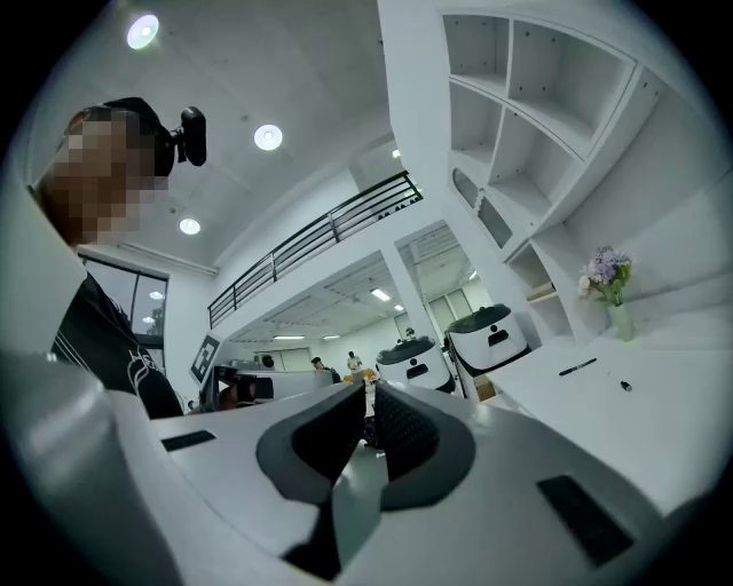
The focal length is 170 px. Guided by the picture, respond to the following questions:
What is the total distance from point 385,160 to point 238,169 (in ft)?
10.658

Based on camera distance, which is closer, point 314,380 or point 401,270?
point 314,380

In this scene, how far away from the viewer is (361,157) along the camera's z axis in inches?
127.86

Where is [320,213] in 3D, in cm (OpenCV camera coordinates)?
(-99.3, -176.2, 331.3)

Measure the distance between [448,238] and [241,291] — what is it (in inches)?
190.16

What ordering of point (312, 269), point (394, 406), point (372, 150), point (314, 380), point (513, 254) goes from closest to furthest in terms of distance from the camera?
point (394, 406)
point (314, 380)
point (513, 254)
point (312, 269)
point (372, 150)

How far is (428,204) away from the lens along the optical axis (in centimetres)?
226.5

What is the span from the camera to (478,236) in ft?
4.808

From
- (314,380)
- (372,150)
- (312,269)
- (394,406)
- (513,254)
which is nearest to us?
(394,406)

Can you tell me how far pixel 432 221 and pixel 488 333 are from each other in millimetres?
1748

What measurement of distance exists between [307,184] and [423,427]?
4603mm

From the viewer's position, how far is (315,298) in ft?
11.984

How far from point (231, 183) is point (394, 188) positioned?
344.2 centimetres

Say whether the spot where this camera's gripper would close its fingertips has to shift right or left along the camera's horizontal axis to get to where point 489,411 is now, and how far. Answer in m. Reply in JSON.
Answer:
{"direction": "right", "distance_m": 0.060}

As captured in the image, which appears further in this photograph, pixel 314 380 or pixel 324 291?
pixel 324 291

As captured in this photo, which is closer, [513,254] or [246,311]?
[513,254]

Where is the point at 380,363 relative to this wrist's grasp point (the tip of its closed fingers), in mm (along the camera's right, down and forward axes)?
(112, 475, 1226)

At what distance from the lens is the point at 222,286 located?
4.120m

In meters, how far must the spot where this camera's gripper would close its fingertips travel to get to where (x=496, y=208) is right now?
0.965

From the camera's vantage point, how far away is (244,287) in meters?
3.610

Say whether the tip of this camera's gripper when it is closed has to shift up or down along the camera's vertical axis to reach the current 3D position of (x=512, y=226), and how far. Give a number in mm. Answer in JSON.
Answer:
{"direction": "up", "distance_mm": 376}

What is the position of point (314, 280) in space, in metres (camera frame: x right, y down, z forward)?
(-0.863, -0.272, 2.707)

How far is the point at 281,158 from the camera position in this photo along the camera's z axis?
9.032ft

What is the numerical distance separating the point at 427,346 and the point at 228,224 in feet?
16.894

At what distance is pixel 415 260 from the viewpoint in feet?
11.593

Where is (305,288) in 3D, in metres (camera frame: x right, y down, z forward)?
(-1.034, -0.146, 2.751)

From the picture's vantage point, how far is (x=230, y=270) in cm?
410.5
